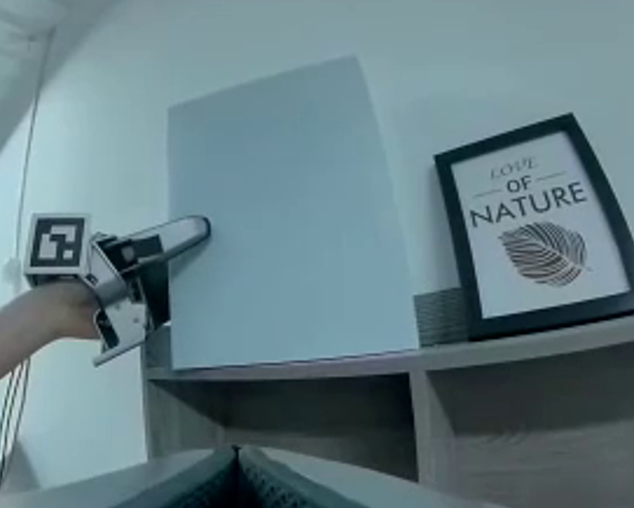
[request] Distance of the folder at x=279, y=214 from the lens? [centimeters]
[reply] The folder at x=279, y=214 has a depth from the camera of 35.3 cm.
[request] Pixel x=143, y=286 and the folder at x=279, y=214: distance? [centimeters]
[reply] Taking depth into account, pixel x=143, y=286 and the folder at x=279, y=214 are 16.1 cm apart.
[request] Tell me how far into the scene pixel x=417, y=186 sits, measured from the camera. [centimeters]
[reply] Pixel x=417, y=186 has a depth from the camera of 40.9 cm.
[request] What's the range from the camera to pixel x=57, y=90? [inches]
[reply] From where the picture was taken, pixel x=57, y=90 is about 41.6 in away.
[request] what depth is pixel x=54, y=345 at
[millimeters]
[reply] Looking through the camera, pixel x=54, y=345 is about 763 mm away.
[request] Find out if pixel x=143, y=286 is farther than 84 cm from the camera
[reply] Nope.
